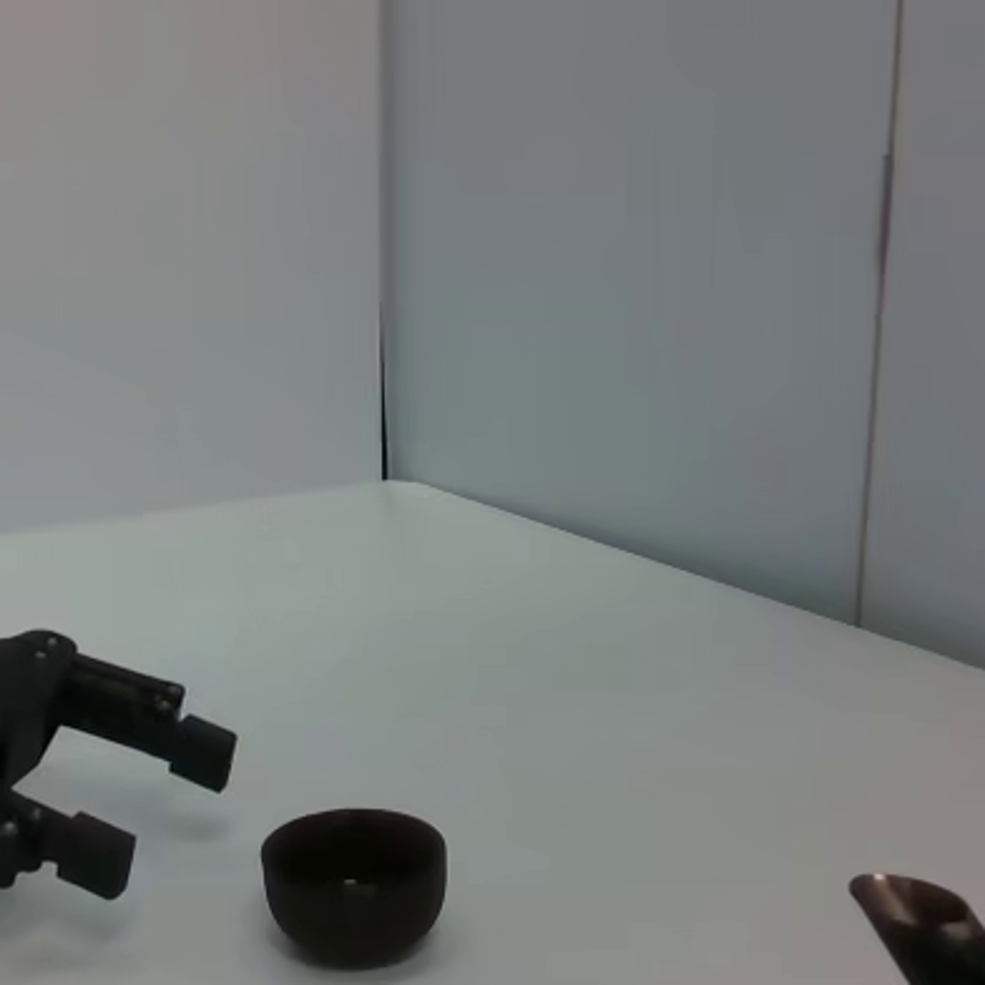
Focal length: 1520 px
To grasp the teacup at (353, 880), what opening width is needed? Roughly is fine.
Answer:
I'd put it at 5 centimeters.
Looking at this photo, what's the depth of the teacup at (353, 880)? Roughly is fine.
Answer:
Maybe 43 centimeters.
